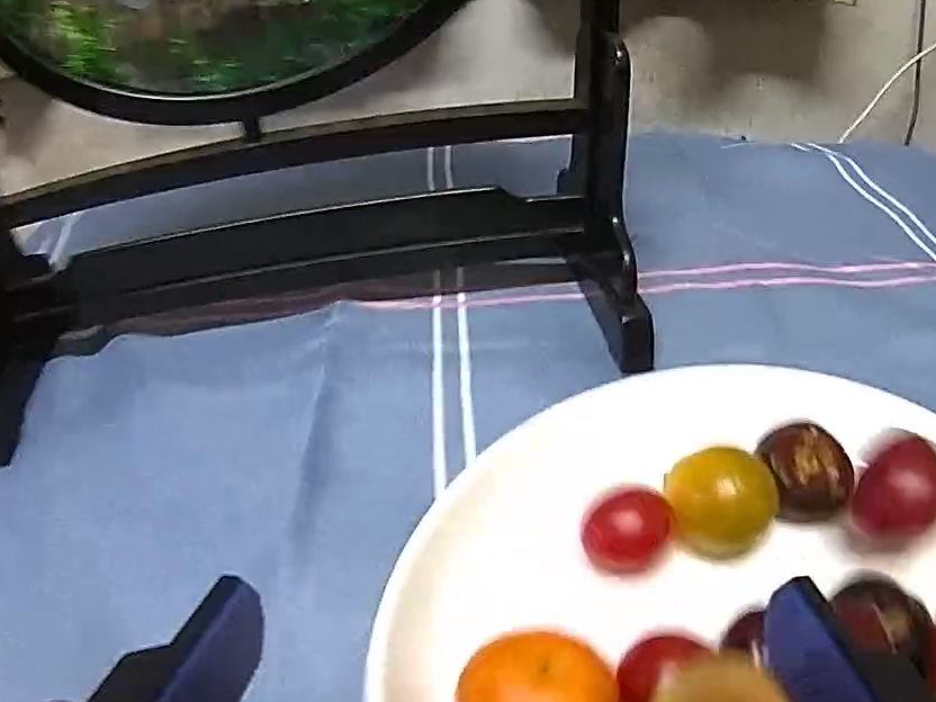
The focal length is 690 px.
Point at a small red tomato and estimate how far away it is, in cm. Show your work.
Pixel: (627, 529)
Endpoints: (581, 530), (673, 530)
Apparent size = 673 - 581 = 92 px
Actual size: about 3.1 cm
Distance = focal length * actual size / apparent size = 690 * 3.1 / 92 = 23.2 cm
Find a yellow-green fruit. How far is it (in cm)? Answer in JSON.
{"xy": [720, 498], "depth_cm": 22.1}
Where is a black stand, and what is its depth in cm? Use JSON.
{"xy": [287, 240], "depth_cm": 33.7}
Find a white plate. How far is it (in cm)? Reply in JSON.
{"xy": [501, 566], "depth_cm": 22.3}
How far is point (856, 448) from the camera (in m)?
0.253
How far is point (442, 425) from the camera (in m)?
0.303
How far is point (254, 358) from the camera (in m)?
0.336
